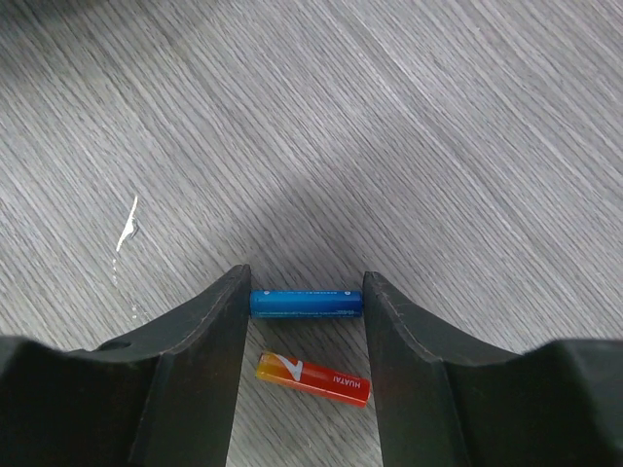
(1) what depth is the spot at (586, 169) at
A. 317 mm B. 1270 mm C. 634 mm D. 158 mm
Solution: D. 158 mm
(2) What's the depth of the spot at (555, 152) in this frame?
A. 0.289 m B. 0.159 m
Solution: B. 0.159 m
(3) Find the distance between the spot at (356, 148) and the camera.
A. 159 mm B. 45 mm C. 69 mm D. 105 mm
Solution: A. 159 mm
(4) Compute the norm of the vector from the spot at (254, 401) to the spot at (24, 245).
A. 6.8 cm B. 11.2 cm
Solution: B. 11.2 cm
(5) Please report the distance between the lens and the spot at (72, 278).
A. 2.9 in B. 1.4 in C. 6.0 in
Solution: C. 6.0 in
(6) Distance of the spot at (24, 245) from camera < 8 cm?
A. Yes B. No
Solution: B. No
